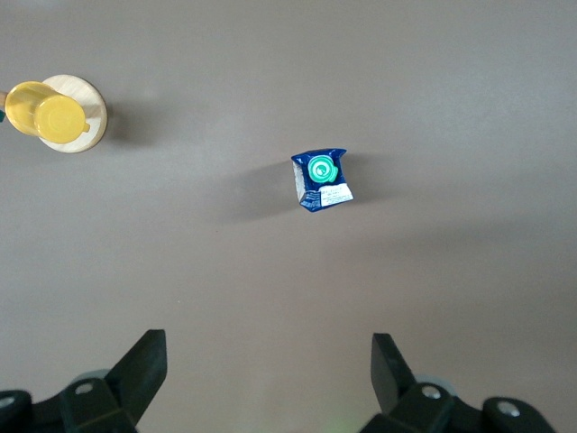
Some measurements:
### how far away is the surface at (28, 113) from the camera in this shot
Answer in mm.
448 millimetres, roughly.

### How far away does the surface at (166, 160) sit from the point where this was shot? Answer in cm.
It's roughly 61 centimetres from the lens.

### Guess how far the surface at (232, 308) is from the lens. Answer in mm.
Approximately 654 millimetres.

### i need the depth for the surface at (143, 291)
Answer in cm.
Roughly 65 centimetres from the viewpoint.

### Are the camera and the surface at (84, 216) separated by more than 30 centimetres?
Yes

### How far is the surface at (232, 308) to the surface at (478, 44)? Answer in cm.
Somewhere around 63 centimetres.

